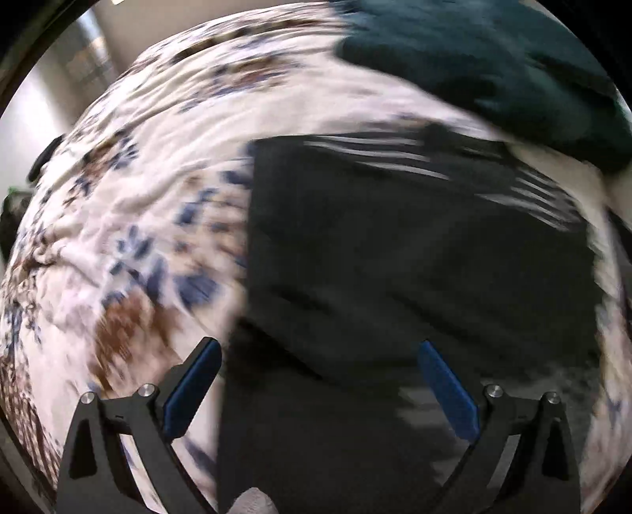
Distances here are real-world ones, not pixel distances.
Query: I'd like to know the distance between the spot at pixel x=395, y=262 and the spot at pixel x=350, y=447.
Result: 14.1 centimeters
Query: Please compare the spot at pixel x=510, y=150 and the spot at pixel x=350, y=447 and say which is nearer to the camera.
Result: The spot at pixel x=350, y=447
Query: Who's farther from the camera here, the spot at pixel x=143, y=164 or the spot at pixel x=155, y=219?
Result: The spot at pixel x=143, y=164
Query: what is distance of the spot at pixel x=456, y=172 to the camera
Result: 20.4 centimeters
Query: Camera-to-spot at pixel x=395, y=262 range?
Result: 17.8 centimeters
